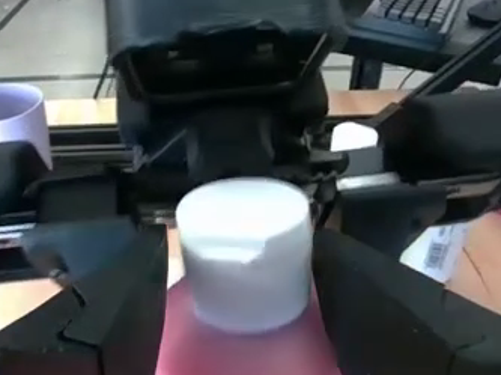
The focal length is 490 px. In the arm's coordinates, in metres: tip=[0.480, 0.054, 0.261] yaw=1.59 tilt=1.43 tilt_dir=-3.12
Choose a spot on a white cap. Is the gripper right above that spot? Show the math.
White cap: at (244, 225)
Going straight down, the gripper lands at: (242, 246)
Error right in the picture ≈ 0.000 m
Error up in the picture ≈ -0.011 m, after correcting for the viewing angle (in raw pixels, the point is above the landing spot)
Picture right, in the arm's axes = (cos(yaw), sin(yaw)) = (cos(1.59), sin(1.59)) = (-0.019, 1.000)
Picture up, in the arm's axes = (-sin(yaw), cos(yaw)) = (-1.000, -0.019)
Move = error right * picture right + error up * picture up = 0.000 * (-0.019, 1.000) + (-0.011) * (-1.000, -0.019) = (0.011, 0.000) m
Goal = tip + move = (0.480, 0.054) + (0.011, 0.000) = (0.491, 0.054) m
Distance to move = sqrt(0.011^2 + 0.000^2) = 0.011 m
Lined up (within 0.02 m)? 0.011 < 0.02, so yes
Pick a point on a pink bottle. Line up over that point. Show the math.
Pink bottle: at (247, 374)
Going straight down, the gripper lands at: (242, 246)
Error right in the picture ≈ -0.001 m
Error up in the picture ≈ -0.023 m
Picture right, in the arm's axes = (cos(yaw), sin(yaw)) = (cos(1.59), sin(1.59)) = (-0.019, 1.000)
Picture up, in the arm's axes = (-sin(yaw), cos(yaw)) = (-1.000, -0.019)
Move = error right * picture right + error up * picture up = -0.001 * (-0.019, 1.000) + (-0.023) * (-1.000, -0.019) = (0.023, -0.001) m
Goal = tip + move = (0.480, 0.054) + (0.023, -0.001) = (0.503, 0.053) m
Distance to move = sqrt(0.023^2 + (-0.001)^2) = 0.023 m
Lined up before moving (within 0.02 m)? 0.023 >= 0.02, so no
